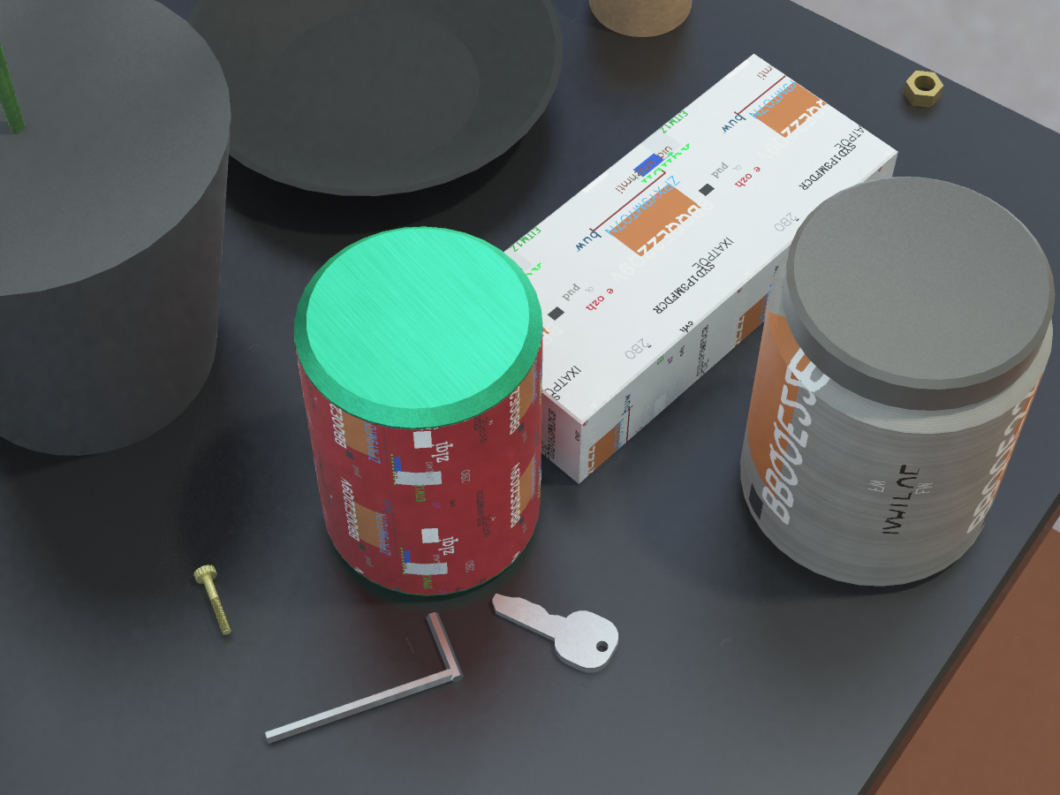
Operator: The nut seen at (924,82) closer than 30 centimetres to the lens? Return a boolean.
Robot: false
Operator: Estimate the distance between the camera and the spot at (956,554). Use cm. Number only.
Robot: 64.7
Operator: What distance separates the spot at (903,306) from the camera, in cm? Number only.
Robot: 57.0
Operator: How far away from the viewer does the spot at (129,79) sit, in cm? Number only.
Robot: 61.9
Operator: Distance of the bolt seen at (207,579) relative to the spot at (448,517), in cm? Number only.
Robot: 9.5
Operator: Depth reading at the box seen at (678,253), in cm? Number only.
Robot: 68.2
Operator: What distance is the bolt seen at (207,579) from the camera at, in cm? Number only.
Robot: 64.8
